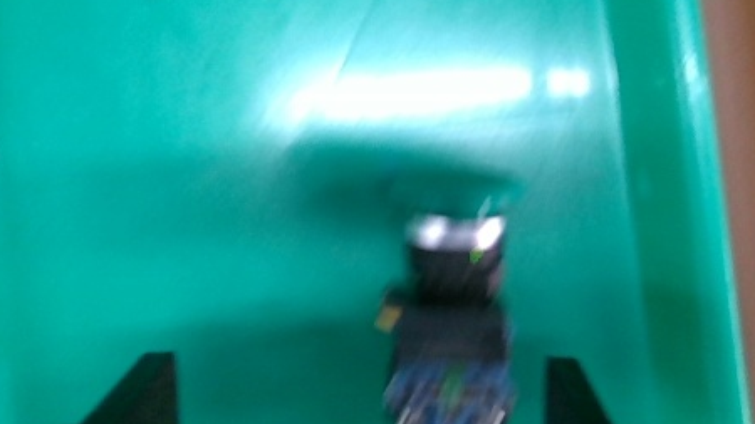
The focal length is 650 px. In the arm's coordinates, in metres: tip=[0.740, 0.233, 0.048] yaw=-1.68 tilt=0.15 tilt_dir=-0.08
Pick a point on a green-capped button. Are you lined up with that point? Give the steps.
Green-capped button: pixel (448, 324)
Spot straight below the gripper: (377, 327)
Gap right in the picture: about 0.022 m
Gap up in the picture: about 0.006 m
Picture right, in the arm's axes = (cos(yaw), sin(yaw)) = (cos(-1.68), sin(-1.68)) = (-0.109, -0.994)
Picture up, in the arm's axes = (-sin(yaw), cos(yaw)) = (0.994, -0.109)
Move = gap right * picture right + gap up * picture up = 0.022 * (-0.109, -0.994) + 0.006 * (0.994, -0.109) = (0.004, -0.023) m
New position = tip + move = (0.740, 0.233) + (0.004, -0.023) = (0.744, 0.210) m
Distance to move = sqrt(0.004^2 + (-0.023)^2) = 0.023 m
Lined up (within 0.02 m)? 0.023 >= 0.02, so no
